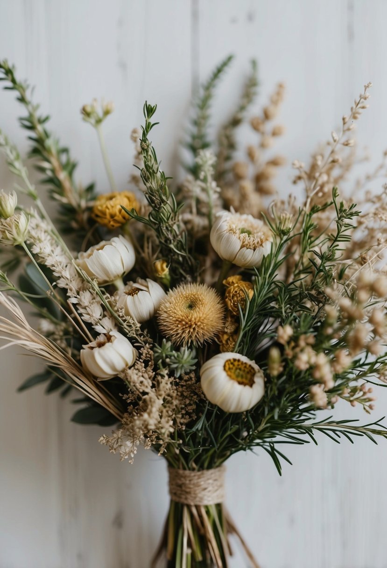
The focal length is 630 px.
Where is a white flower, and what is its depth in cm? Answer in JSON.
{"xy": [232, 381], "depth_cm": 38.4}
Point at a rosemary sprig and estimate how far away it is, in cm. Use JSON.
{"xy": [163, 209], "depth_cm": 42.2}
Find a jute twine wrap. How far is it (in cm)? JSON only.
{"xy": [197, 486], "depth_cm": 46.4}
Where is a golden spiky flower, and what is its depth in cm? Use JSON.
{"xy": [191, 315], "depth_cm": 41.0}
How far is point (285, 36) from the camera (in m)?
0.535
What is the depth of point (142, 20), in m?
0.532
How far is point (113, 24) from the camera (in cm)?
53.3
